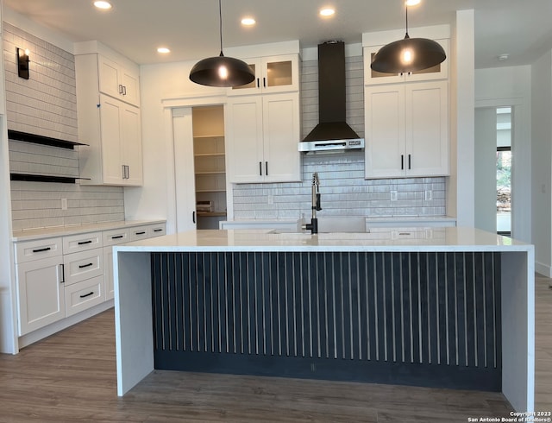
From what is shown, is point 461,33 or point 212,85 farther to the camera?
point 461,33

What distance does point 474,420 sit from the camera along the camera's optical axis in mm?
2051

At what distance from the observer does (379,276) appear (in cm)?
241

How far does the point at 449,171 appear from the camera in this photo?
4.42 meters

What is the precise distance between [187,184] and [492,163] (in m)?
5.10

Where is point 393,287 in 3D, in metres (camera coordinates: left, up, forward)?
(-0.71, -0.45, 2.40)

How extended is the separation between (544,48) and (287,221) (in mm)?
4036

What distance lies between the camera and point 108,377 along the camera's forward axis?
268 centimetres

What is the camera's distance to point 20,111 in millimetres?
3811

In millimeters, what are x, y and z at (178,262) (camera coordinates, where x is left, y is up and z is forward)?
(656, -344, 2688)

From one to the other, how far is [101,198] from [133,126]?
1.01m

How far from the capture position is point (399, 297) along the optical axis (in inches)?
94.4

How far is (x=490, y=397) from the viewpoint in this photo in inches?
89.4

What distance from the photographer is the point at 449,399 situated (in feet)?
7.44

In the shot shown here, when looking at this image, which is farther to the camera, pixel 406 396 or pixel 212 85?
pixel 212 85

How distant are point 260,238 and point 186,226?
324 centimetres

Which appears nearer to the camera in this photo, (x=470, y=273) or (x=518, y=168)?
(x=470, y=273)

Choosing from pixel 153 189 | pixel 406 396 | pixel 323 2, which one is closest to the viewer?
pixel 406 396

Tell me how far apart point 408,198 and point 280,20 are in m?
2.49

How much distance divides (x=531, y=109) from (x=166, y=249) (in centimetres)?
596

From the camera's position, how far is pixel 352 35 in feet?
15.1

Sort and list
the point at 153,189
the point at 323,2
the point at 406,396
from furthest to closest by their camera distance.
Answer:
the point at 153,189 → the point at 323,2 → the point at 406,396

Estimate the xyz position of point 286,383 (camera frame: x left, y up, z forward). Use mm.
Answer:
(-67, -1076, 2506)
